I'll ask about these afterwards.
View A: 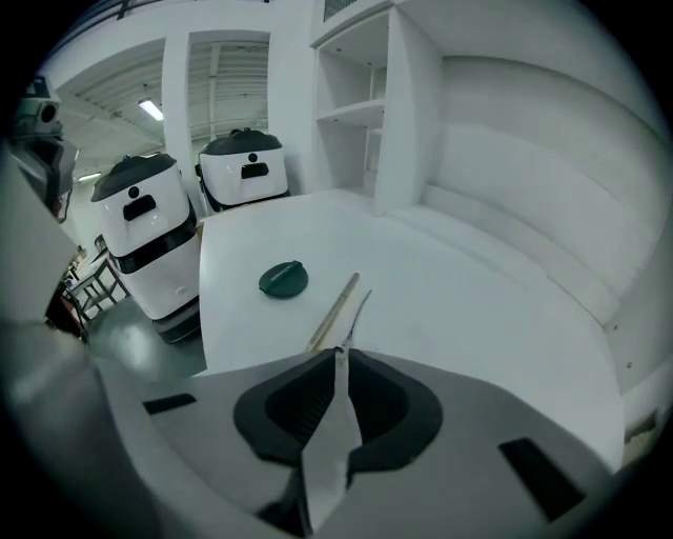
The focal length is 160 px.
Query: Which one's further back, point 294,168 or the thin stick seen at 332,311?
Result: point 294,168
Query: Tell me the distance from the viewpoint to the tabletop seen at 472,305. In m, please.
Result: 0.159
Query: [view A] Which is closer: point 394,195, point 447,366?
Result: point 447,366
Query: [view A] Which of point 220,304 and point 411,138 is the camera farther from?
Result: point 411,138
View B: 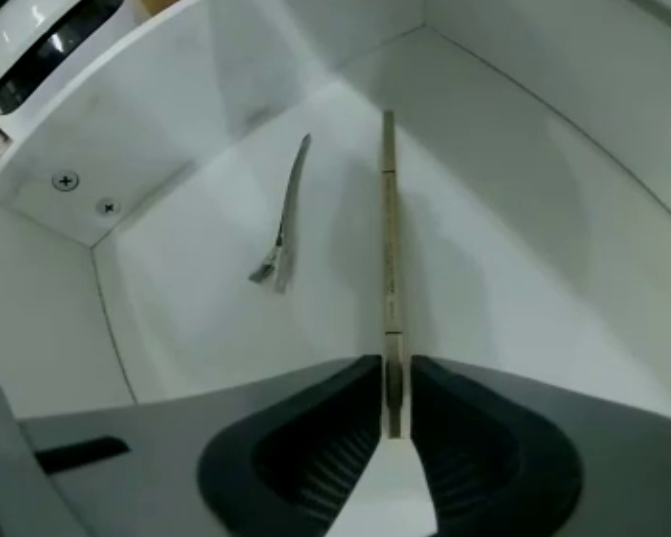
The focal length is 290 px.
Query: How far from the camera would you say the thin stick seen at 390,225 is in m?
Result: 0.131
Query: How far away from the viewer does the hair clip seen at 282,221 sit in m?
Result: 0.141
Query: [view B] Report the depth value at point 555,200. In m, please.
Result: 0.115
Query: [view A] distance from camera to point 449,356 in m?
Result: 0.115
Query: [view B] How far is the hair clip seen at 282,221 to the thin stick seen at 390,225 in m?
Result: 0.052
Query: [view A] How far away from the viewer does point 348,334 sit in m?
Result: 0.134
